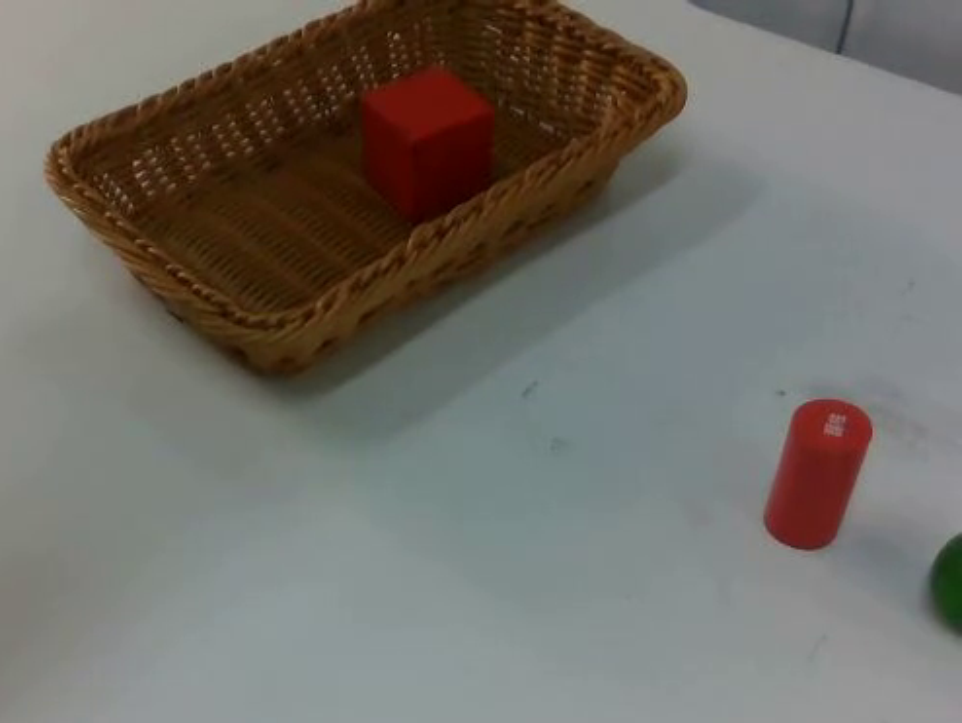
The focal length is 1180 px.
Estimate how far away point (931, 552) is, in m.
0.48
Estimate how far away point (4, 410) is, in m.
0.56
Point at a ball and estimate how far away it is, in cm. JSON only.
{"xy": [951, 581], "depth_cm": 44.0}
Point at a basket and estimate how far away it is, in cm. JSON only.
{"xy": [302, 336], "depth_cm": 51.4}
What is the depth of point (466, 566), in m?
0.49
